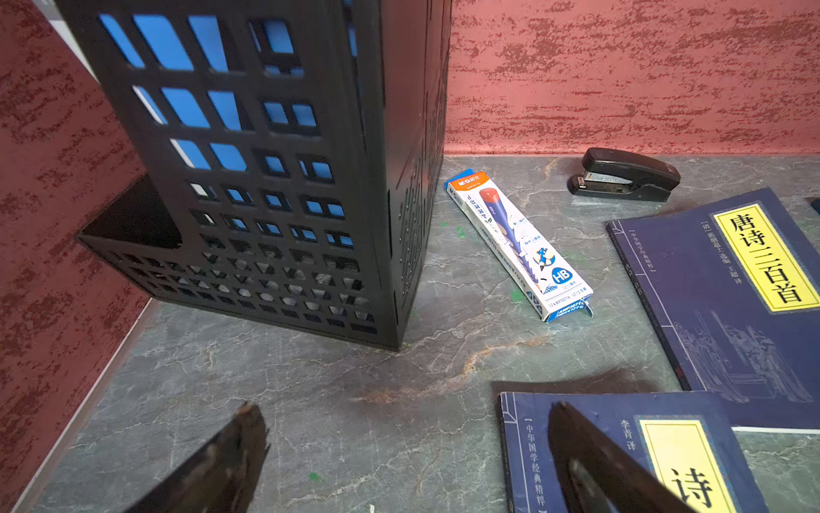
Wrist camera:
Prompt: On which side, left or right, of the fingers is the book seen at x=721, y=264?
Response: Right

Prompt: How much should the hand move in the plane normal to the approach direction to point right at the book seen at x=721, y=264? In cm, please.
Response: Right by 28.7 cm, down by 3.7 cm

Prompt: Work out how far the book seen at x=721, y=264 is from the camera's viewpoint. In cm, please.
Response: 26.1 cm

